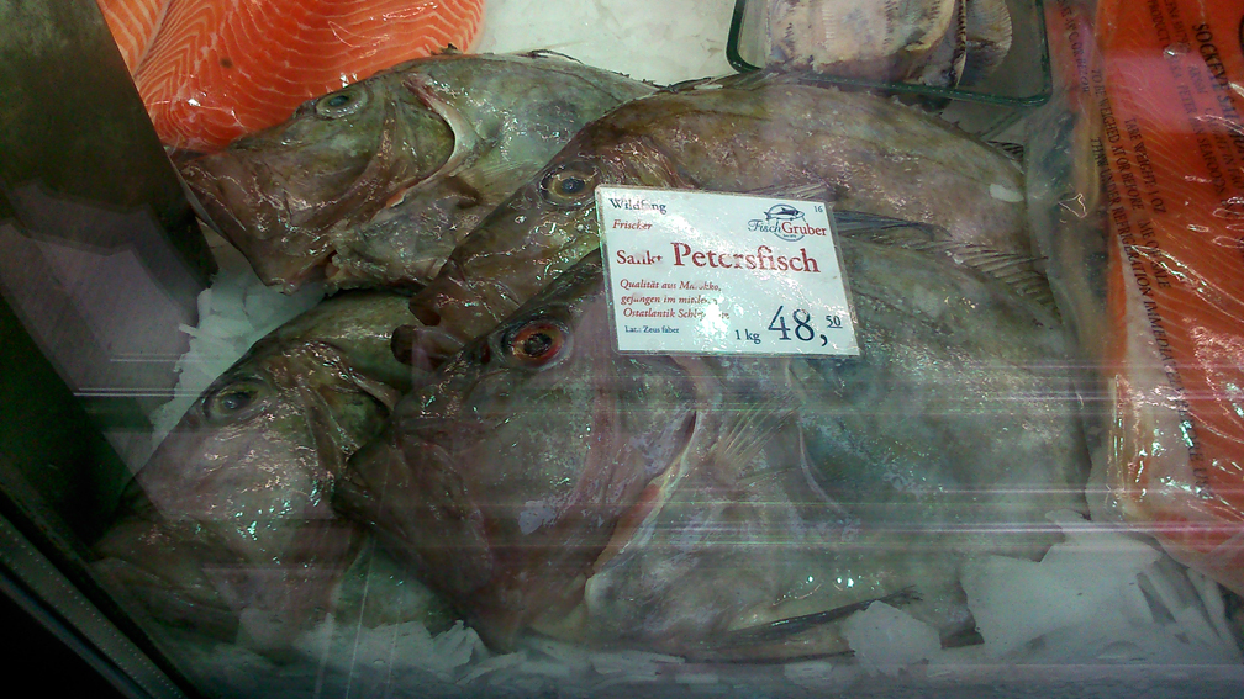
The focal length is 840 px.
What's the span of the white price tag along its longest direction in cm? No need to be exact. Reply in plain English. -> That's around 10 cm.
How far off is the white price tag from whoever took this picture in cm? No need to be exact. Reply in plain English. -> Its depth is about 34 cm.
